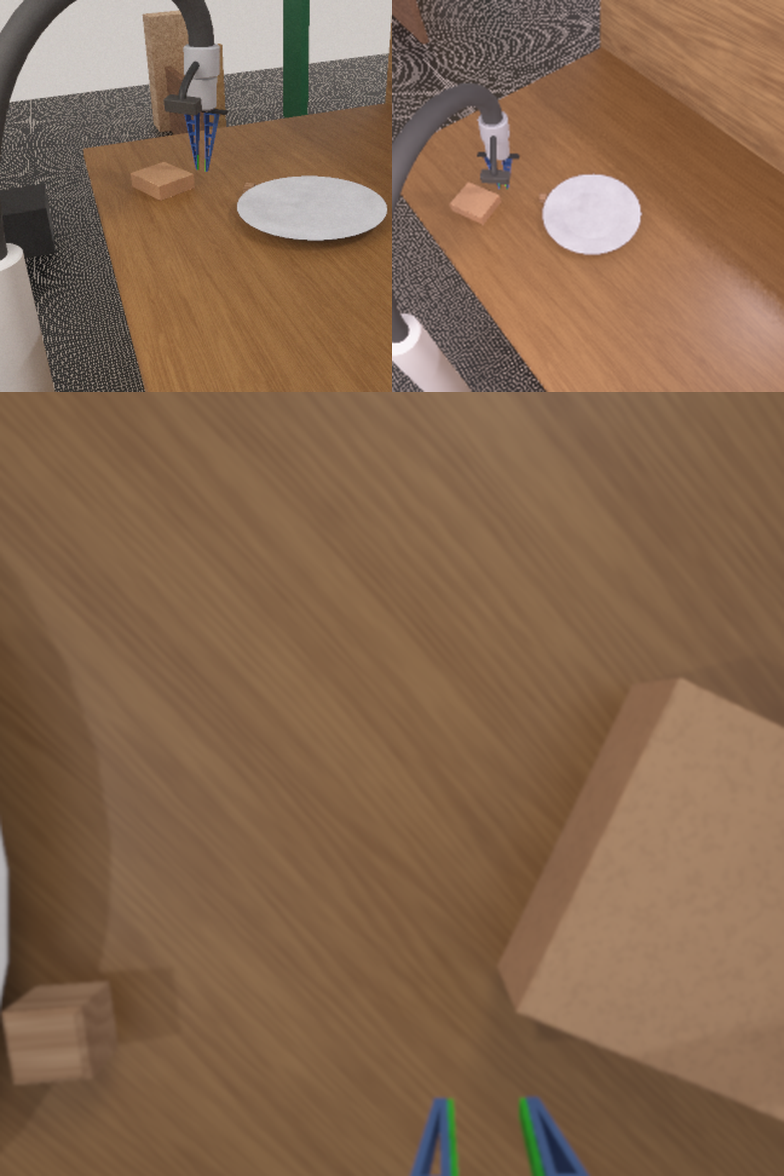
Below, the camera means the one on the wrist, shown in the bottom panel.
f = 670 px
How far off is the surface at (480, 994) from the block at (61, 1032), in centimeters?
10.3 cm

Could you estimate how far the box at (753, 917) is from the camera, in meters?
0.143 m

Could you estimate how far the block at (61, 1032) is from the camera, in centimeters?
15.9 cm

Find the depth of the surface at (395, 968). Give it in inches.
6.9 in

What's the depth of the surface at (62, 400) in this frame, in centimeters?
16.3 cm

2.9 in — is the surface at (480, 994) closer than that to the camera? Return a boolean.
false

